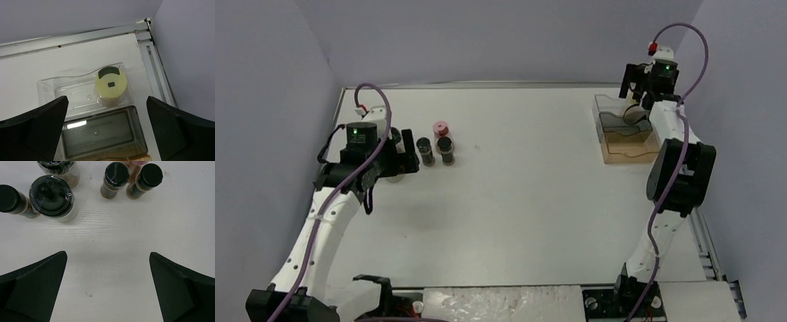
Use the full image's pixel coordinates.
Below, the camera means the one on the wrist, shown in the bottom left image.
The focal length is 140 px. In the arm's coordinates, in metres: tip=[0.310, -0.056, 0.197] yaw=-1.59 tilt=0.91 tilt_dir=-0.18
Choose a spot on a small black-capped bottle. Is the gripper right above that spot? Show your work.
Small black-capped bottle: at (9, 198)
Spot straight below the gripper: (95, 246)
Offset right in the picture ~ -0.134 m
Offset up in the picture ~ 0.074 m
Picture right, in the arm's axes = (cos(yaw), sin(yaw)) = (cos(-1.59), sin(-1.59)) = (-0.019, -1.000)
Picture up, in the arm's axes = (-sin(yaw), cos(yaw)) = (1.000, -0.019)
Move = offset right * picture right + offset up * picture up = -0.134 * (-0.019, -1.000) + 0.074 * (1.000, -0.019) = (0.077, 0.133) m
Goal = tip + move = (0.310, -0.056) + (0.077, 0.133) = (0.387, 0.077) m
Distance to move = sqrt(0.077**2 + 0.133**2) = 0.154 m
Lined up (within 0.02 m)? 0.154 >= 0.02, so no
